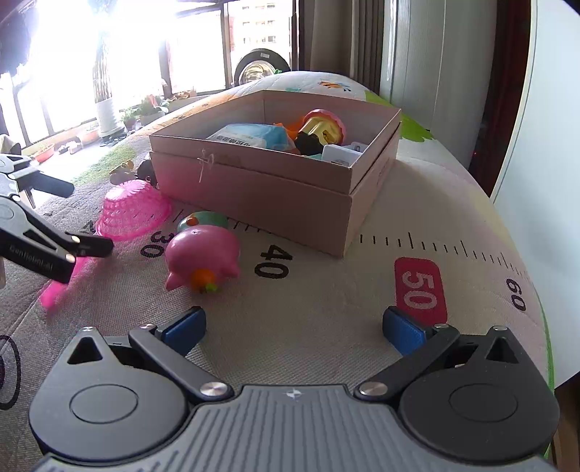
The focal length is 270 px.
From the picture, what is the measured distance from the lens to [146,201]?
0.726 ft

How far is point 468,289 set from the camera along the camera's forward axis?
6.55 inches

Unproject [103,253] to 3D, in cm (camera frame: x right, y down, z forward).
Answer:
(-15.5, 0.6, 18.2)

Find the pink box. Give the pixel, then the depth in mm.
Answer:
(275, 181), 175 mm

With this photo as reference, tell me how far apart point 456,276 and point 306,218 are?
120mm

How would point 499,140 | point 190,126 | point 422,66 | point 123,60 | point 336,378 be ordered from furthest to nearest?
1. point 123,60
2. point 499,140
3. point 422,66
4. point 190,126
5. point 336,378

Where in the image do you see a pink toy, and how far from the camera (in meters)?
[203, 257], 0.151 meters

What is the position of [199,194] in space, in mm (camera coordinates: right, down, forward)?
(-82, -45, 224)

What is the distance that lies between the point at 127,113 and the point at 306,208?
116.97 inches

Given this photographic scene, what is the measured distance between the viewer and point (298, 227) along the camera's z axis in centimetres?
19.3

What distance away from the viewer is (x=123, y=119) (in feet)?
7.250

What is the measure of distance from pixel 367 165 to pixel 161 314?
17.2 centimetres

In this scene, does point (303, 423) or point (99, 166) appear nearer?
point (303, 423)

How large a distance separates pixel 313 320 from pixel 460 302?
103 mm

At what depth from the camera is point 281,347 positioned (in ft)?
0.465

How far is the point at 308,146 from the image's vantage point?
11.21 inches

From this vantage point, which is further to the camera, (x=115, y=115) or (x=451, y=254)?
(x=115, y=115)

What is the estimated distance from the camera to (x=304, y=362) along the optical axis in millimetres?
135

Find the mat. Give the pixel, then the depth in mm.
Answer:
[326, 290], 171 mm

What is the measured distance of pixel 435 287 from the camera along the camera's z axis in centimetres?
16.9
